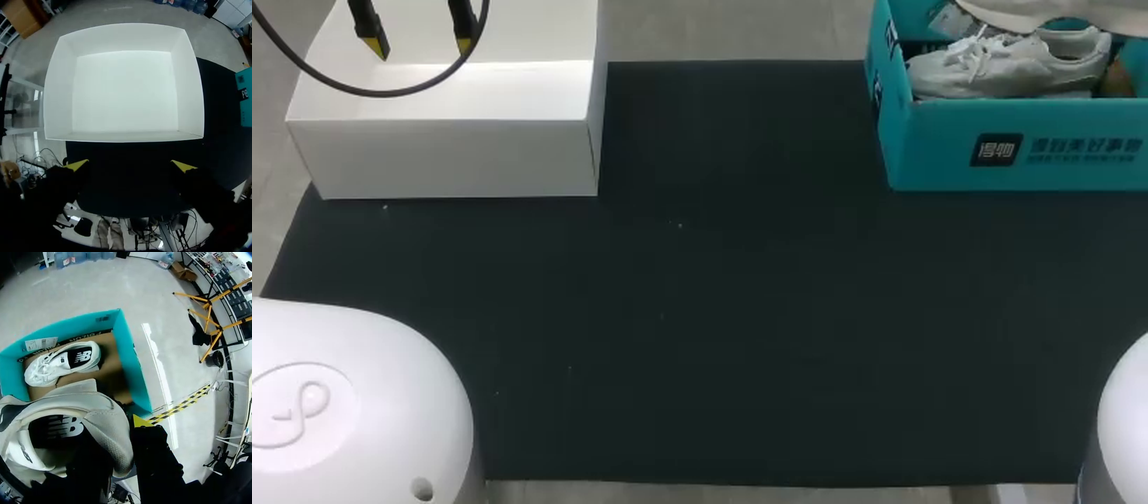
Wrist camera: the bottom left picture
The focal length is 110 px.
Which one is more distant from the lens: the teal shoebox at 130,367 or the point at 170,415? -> The farther one is the point at 170,415.
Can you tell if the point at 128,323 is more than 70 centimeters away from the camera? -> Yep
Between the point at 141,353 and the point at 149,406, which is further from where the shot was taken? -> The point at 141,353 is further.
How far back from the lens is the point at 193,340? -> Estimated at 147.9 centimeters.
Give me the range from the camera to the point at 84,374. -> Depth: 36.7 centimeters.
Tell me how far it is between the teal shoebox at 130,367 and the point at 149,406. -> That's roughly 12.1 centimeters.
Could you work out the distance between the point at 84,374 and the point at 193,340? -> Approximately 174.9 centimeters.
